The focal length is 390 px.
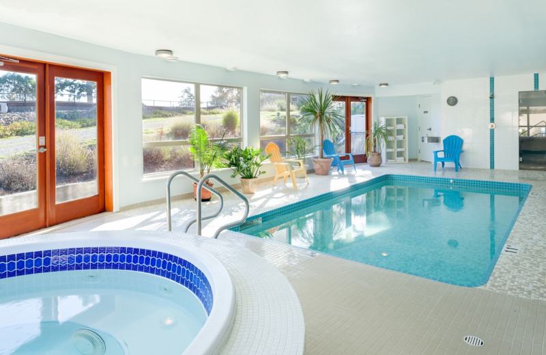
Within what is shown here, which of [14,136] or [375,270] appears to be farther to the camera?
[14,136]

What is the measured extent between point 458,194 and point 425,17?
4229 mm

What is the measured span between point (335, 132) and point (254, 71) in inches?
98.7

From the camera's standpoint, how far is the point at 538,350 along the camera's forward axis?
6.79 ft

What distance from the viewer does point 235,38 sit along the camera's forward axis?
5.10 meters

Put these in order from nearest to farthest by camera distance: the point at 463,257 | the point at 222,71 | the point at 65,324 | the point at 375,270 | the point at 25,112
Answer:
the point at 65,324
the point at 375,270
the point at 463,257
the point at 25,112
the point at 222,71

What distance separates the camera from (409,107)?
12.2 meters

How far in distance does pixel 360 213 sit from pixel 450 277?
2693 millimetres

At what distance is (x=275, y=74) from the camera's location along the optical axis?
8.35m

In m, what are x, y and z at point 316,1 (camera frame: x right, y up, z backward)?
(0.41, 1.67, -3.68)

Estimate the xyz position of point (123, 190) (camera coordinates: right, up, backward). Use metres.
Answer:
(-2.25, -0.20, -5.87)

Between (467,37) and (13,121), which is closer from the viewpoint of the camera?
(13,121)

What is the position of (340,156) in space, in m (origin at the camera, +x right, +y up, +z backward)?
(1.95, 0.60, -11.27)

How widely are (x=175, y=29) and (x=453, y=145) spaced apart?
8.32m

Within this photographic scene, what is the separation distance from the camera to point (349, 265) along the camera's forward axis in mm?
3363

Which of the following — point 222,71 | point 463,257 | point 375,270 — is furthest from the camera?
point 222,71

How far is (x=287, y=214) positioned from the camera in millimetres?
5898

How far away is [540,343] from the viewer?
7.01ft

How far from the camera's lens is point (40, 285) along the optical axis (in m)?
2.90

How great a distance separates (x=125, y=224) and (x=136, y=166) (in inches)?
53.8

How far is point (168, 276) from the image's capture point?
287 cm

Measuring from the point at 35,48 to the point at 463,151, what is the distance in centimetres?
979

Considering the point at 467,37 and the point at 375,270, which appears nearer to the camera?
the point at 375,270
